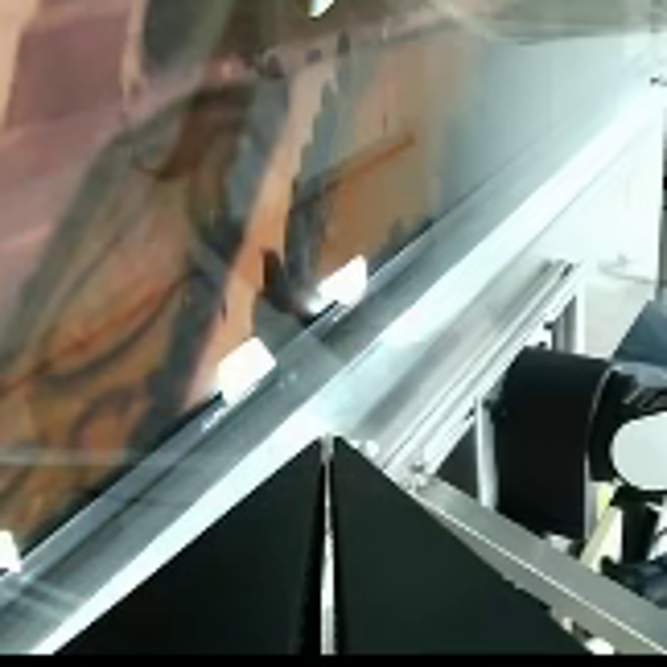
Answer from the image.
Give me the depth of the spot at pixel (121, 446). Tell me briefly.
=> Looks like 43 centimeters.
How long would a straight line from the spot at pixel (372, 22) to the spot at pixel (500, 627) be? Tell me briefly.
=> 48 centimeters or so.
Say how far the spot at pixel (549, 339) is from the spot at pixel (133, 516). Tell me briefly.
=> Looks like 47 centimeters.
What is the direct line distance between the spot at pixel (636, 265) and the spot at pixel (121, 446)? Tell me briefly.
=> Close to 84 centimeters.
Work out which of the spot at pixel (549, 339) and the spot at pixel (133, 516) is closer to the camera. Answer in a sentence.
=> The spot at pixel (133, 516) is closest.
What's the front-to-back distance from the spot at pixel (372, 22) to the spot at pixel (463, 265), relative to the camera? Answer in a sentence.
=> The spot at pixel (463, 265) sits 15 centimeters further back.
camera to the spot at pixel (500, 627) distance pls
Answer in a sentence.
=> The camera is 11 centimeters from the spot at pixel (500, 627).
